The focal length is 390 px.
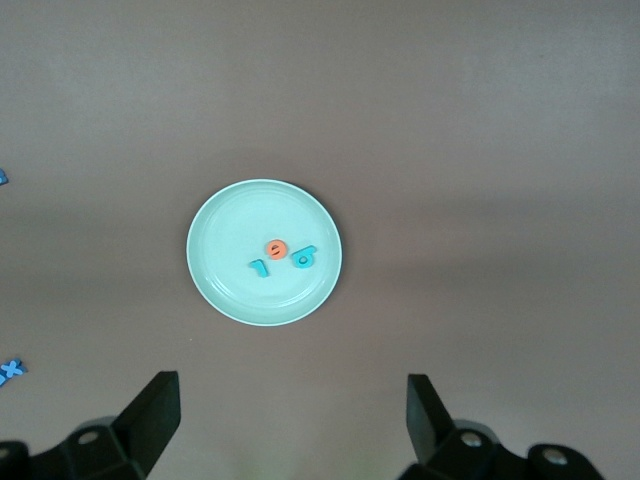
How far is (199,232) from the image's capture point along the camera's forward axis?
497mm

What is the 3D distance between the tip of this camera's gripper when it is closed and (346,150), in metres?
0.370

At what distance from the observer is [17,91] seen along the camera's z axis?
0.462 meters

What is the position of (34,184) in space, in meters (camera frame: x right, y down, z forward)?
(-0.371, -0.074, 0.493)

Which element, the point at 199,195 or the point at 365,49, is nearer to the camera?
the point at 365,49

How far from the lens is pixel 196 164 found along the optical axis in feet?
1.605

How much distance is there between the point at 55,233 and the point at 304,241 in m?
0.332

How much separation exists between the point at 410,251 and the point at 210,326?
0.991 feet

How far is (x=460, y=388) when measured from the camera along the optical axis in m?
0.591

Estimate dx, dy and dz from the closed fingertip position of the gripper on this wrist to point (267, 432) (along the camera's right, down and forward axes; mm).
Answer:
(-76, 243, 446)

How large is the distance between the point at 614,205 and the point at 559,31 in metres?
0.236

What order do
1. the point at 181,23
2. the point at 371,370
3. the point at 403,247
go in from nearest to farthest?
the point at 181,23 < the point at 403,247 < the point at 371,370

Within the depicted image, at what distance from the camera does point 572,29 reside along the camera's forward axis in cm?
45.2

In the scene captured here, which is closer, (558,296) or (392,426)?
(558,296)

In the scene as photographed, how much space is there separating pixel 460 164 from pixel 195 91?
1.121ft

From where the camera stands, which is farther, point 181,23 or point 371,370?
point 371,370

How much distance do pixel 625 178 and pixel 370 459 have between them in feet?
1.830

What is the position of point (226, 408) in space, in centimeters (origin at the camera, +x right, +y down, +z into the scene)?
(-14.8, 25.8, 59.6)

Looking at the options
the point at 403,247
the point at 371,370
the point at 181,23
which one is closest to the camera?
the point at 181,23

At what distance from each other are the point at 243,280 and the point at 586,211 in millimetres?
471

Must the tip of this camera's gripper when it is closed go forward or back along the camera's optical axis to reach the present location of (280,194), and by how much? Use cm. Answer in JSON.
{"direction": "forward", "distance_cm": 32.8}

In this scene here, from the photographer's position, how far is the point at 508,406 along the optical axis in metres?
0.602

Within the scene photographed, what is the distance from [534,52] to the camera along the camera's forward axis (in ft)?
1.504

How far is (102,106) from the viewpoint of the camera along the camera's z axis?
468 mm

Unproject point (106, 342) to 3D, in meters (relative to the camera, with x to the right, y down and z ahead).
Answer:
(-0.315, 0.147, 0.560)

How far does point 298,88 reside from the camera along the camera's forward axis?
466 mm

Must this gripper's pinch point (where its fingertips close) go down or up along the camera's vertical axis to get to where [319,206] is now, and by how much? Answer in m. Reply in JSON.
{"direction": "up", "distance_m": 0.104}
